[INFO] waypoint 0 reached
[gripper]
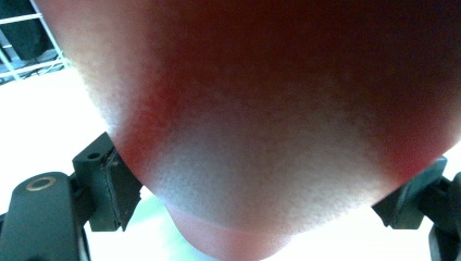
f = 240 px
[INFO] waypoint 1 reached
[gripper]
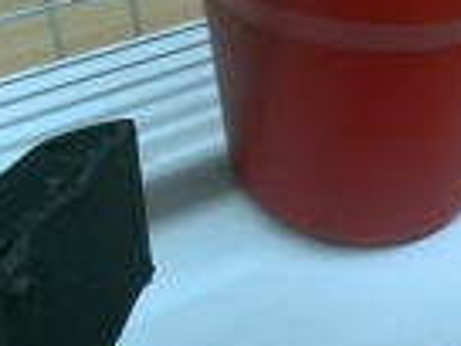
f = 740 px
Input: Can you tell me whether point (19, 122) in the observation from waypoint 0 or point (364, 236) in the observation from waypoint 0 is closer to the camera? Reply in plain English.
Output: Between point (19, 122) in the observation from waypoint 0 and point (364, 236) in the observation from waypoint 0, the lens is nearest to point (364, 236) in the observation from waypoint 0.
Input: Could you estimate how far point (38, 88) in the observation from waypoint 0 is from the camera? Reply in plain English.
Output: Looking through the camera, point (38, 88) in the observation from waypoint 0 is about 11.1 in away.
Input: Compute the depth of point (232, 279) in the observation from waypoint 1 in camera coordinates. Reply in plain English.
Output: Point (232, 279) in the observation from waypoint 1 sits 7.2 in from the camera.
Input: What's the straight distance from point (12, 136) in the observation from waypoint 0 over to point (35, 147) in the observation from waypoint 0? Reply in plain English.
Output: Between point (12, 136) in the observation from waypoint 0 and point (35, 147) in the observation from waypoint 0, the distance is 1.3 in.
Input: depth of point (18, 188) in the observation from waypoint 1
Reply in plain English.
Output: The camera sees point (18, 188) in the observation from waypoint 1 at a depth of 3.5 in.
